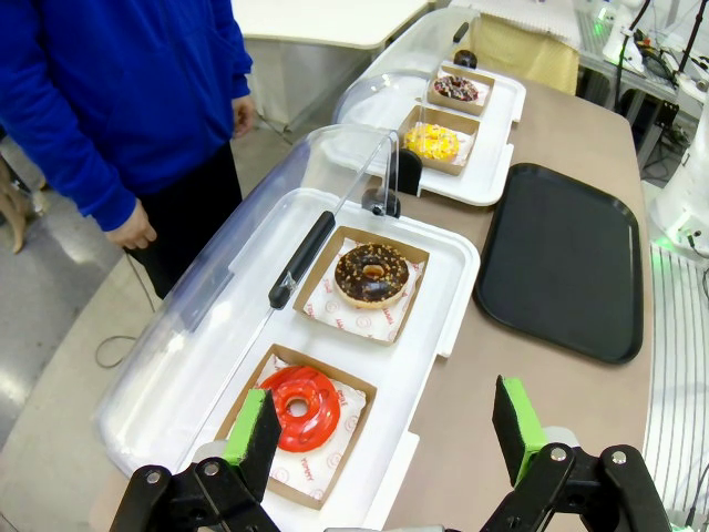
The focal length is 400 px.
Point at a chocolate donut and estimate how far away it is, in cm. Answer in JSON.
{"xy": [372, 272], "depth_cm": 50.9}
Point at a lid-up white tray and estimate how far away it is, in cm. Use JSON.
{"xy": [397, 368], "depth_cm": 45.6}
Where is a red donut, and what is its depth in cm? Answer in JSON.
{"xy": [296, 382], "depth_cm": 41.1}
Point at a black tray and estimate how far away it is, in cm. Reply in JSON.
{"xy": [559, 279], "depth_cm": 53.3}
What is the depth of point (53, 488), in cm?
106.7
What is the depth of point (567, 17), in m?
1.23
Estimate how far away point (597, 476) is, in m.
0.08
